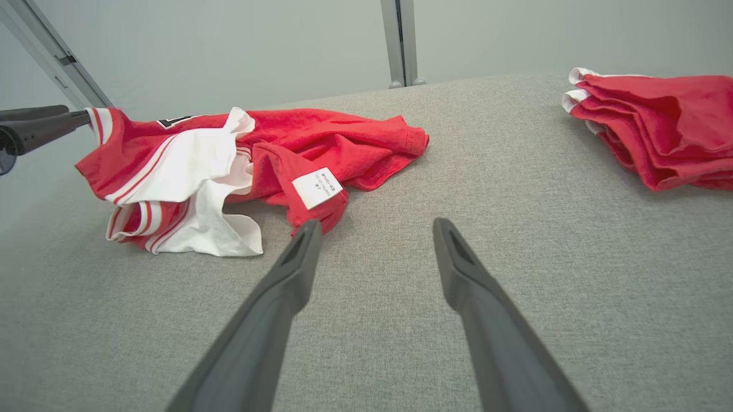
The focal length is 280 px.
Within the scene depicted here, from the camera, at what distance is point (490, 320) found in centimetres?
6.9

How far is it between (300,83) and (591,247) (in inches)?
33.00

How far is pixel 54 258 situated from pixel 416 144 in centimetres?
43.6

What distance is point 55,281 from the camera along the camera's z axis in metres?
0.29

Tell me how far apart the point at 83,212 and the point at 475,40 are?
2.821 feet

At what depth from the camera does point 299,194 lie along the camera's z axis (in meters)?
0.21

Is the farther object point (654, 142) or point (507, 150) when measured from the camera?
point (507, 150)

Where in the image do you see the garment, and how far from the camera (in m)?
(188, 155), 0.274 m

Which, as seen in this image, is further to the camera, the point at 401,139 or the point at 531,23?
the point at 531,23

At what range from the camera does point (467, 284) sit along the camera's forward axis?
8.0 cm

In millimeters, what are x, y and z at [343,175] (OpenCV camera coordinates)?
(-21, -27, 260)

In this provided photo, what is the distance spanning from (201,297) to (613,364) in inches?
11.71

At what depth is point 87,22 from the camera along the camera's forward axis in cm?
76.5

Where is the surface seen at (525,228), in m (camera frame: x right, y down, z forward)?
(0.126, 0.018, 0.222)

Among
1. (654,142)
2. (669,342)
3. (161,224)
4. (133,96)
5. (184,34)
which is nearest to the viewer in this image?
(669,342)

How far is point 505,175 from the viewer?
0.26 meters

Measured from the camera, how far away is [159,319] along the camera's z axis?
23.5 cm

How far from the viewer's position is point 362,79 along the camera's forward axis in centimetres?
81.7
